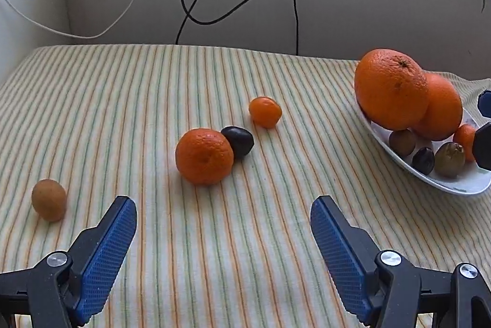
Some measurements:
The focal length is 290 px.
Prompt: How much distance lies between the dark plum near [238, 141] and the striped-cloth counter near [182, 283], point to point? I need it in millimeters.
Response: 109 millimeters

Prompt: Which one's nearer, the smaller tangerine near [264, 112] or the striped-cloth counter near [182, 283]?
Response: the striped-cloth counter

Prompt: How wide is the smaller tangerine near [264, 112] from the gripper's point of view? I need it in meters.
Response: 0.029 meters

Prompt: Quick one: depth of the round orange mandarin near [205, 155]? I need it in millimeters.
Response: 188 millimeters

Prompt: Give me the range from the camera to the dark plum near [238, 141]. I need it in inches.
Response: 8.5 inches

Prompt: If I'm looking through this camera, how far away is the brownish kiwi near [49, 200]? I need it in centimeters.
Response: 15.6 centimeters

